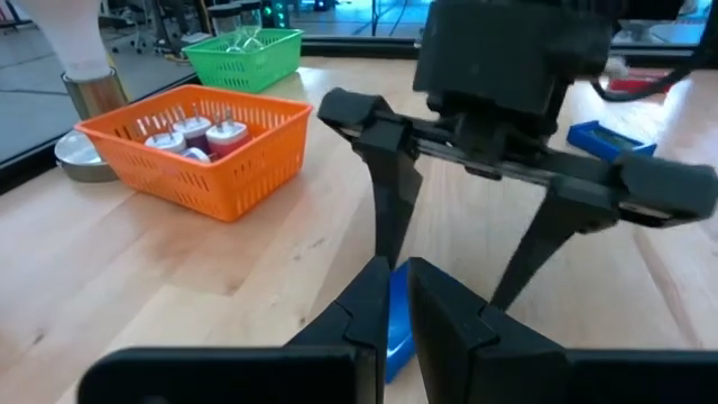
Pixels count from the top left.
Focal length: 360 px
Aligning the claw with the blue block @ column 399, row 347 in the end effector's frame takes 0.3 in to the right and 2.6 in down.
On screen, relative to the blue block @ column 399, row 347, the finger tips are higher.
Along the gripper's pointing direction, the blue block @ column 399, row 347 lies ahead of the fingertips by 1.6 in.
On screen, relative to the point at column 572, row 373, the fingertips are higher.
